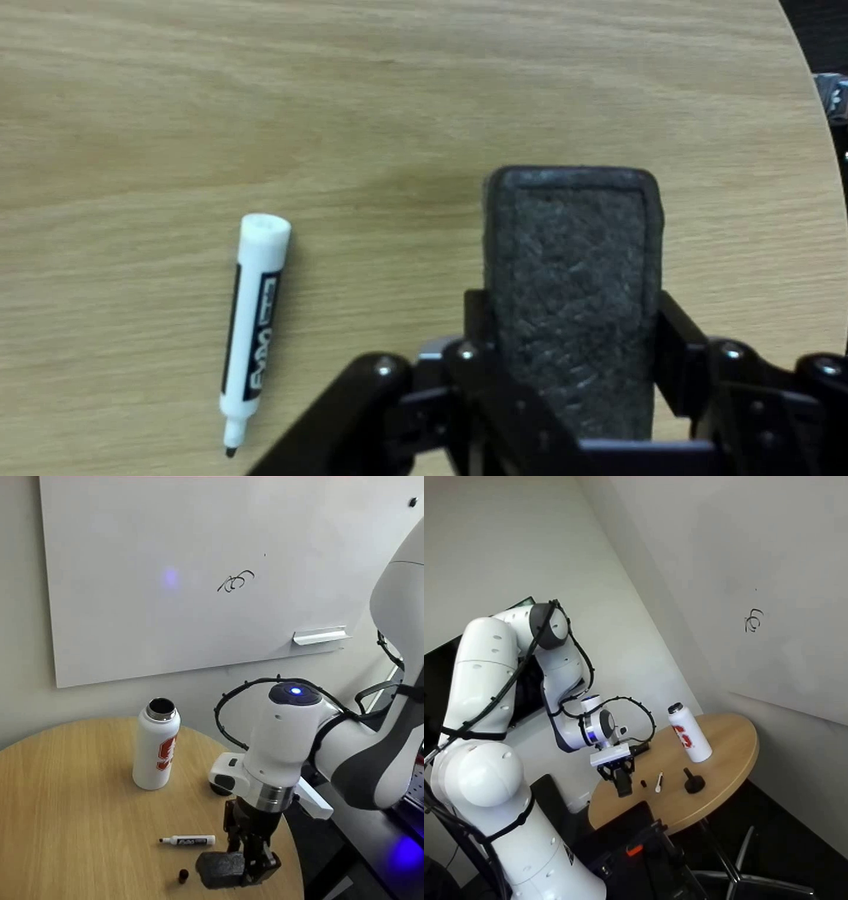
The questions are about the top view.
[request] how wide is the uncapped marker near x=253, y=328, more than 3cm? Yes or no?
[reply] no
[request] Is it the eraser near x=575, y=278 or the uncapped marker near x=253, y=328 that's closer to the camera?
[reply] the eraser
